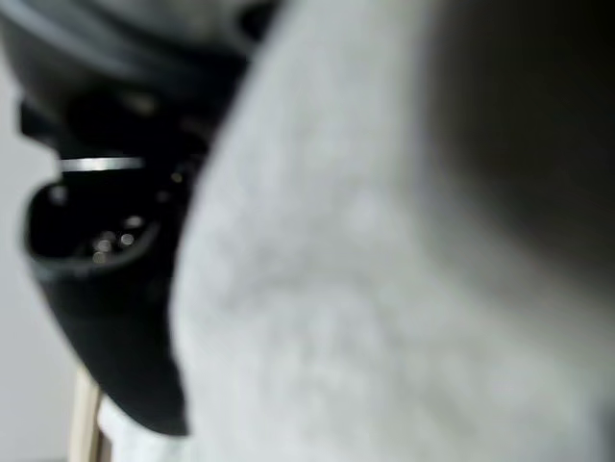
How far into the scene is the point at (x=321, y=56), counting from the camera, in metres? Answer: 0.058 metres
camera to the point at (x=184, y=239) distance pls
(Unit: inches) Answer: 2.5 inches
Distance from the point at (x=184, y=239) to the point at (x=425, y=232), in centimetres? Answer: 5.0 centimetres
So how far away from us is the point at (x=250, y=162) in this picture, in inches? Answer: 2.4 inches
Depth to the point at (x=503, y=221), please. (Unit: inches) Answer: 2.0 inches
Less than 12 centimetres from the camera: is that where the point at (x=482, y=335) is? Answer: yes
